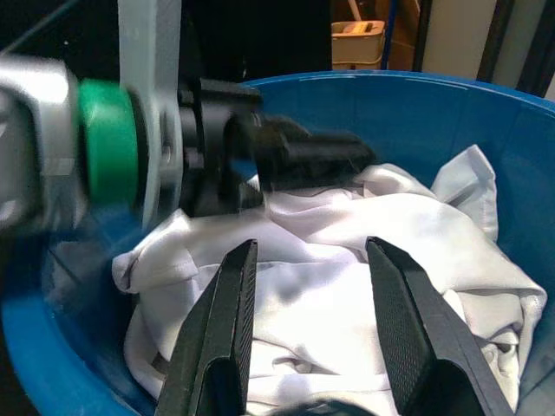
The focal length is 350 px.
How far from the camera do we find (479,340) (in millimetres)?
212

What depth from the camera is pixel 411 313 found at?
7.6 centimetres

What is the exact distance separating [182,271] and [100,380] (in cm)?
11.5

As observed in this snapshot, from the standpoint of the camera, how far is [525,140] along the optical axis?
24.0cm

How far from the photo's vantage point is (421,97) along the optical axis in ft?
0.936

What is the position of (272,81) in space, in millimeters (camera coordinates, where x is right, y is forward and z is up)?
(-4, 303, 105)

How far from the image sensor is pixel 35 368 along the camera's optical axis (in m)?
0.108

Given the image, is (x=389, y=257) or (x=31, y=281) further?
(x=31, y=281)

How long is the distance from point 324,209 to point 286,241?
4.0 centimetres

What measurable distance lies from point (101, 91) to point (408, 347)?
12.3 cm

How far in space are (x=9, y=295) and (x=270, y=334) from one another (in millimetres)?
126

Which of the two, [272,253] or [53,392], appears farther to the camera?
[272,253]

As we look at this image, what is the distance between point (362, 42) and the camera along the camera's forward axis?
1.016 m

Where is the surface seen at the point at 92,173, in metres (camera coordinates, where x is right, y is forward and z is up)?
(-0.062, 0.116, 0.010)

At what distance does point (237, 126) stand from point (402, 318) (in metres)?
0.096

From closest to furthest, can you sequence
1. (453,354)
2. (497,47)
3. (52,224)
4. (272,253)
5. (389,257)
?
(453,354), (389,257), (52,224), (272,253), (497,47)

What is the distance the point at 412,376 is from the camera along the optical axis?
0.073m

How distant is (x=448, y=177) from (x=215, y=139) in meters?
0.213

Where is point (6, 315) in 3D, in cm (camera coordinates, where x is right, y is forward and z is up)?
(-9.6, 12.4, -4.0)

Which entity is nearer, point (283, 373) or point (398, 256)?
point (398, 256)

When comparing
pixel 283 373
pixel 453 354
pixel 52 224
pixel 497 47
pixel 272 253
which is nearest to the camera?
pixel 453 354

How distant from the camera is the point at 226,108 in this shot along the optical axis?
147 mm

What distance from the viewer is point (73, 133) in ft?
0.366
